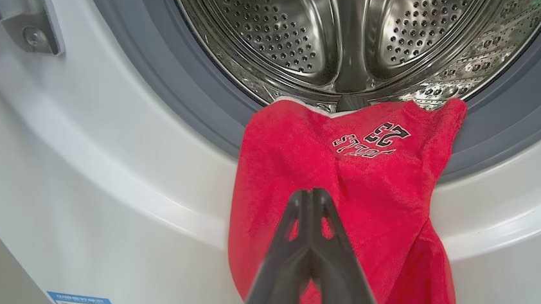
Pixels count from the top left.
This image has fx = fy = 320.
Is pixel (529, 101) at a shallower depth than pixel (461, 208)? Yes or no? yes
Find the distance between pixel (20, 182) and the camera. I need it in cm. 24.9 cm
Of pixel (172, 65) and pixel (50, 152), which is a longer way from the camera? pixel (50, 152)
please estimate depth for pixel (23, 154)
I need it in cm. 23.1 cm
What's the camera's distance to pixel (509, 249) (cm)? 24.6 cm
